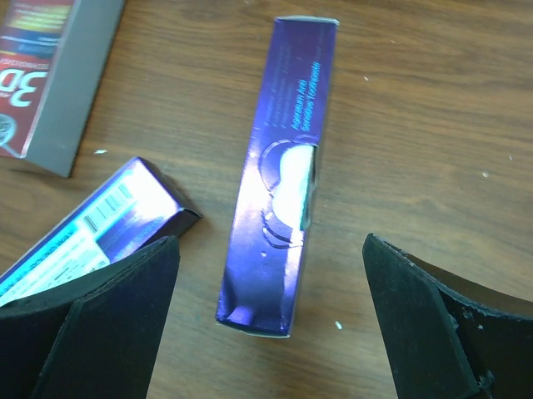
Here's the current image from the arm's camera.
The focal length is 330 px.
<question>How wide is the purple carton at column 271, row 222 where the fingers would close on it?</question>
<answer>Roughly 4.1 cm.</answer>
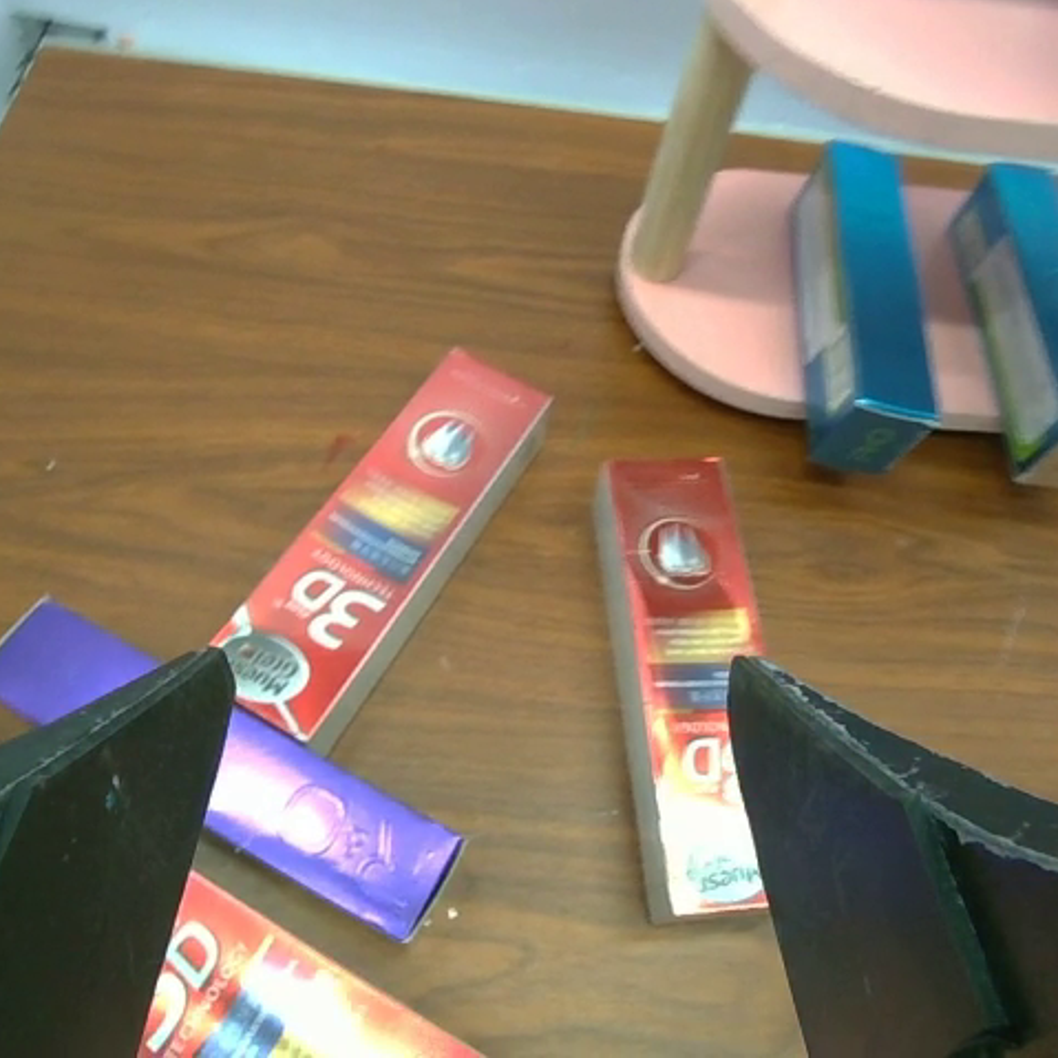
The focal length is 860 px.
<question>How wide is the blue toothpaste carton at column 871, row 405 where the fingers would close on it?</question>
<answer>Roughly 6.4 cm.</answer>
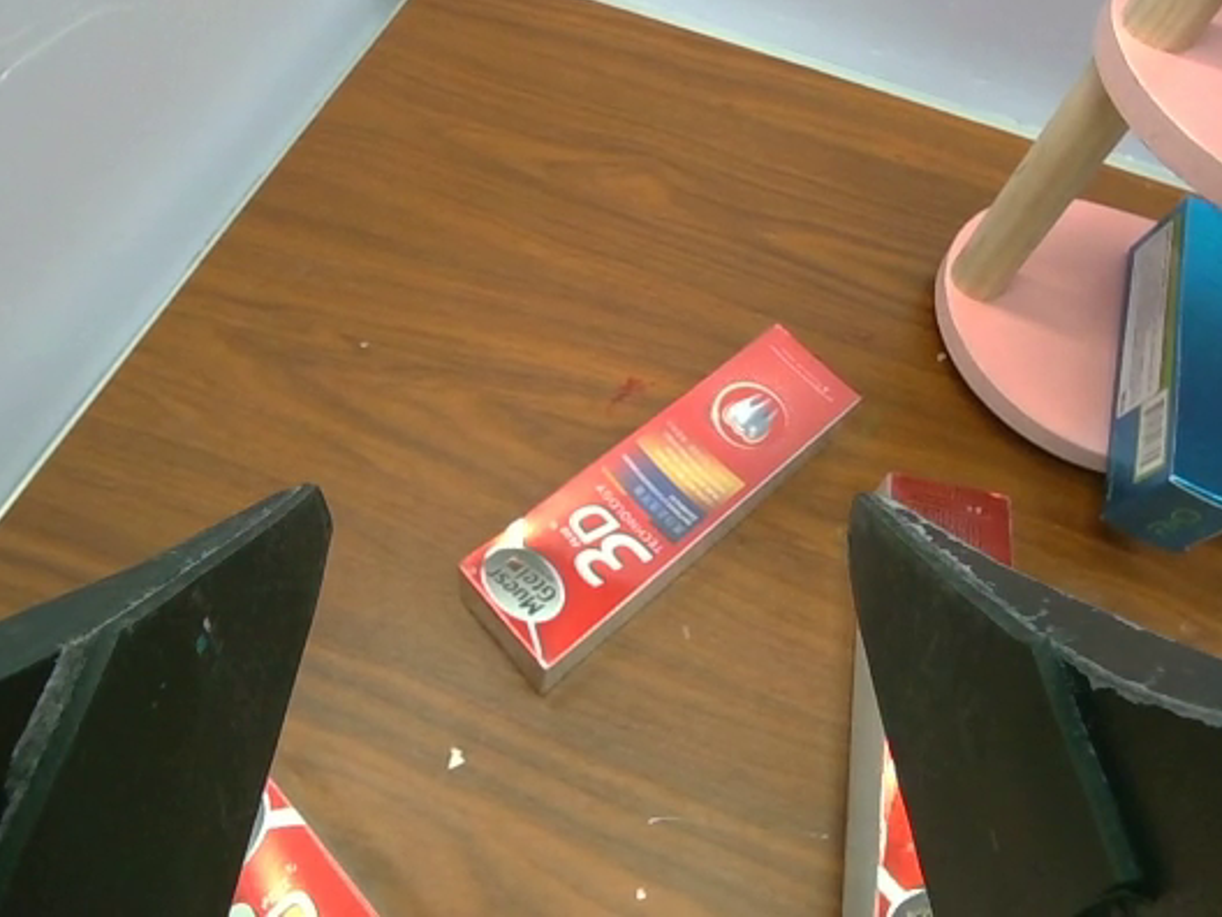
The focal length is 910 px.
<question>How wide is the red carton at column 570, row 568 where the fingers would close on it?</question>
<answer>Roughly 6.0 cm.</answer>
